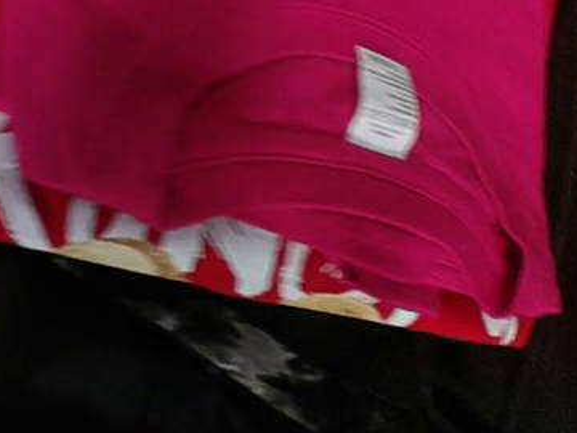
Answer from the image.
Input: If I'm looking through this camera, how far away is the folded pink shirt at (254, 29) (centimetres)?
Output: 18.6 centimetres.
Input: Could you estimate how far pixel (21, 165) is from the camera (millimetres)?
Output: 150 millimetres.
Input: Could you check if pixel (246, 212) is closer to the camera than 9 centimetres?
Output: No.
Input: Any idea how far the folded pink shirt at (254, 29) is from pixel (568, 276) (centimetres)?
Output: 18.2 centimetres.
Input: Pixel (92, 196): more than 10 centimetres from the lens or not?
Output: Yes.
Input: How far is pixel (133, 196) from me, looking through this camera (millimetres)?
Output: 154 millimetres.
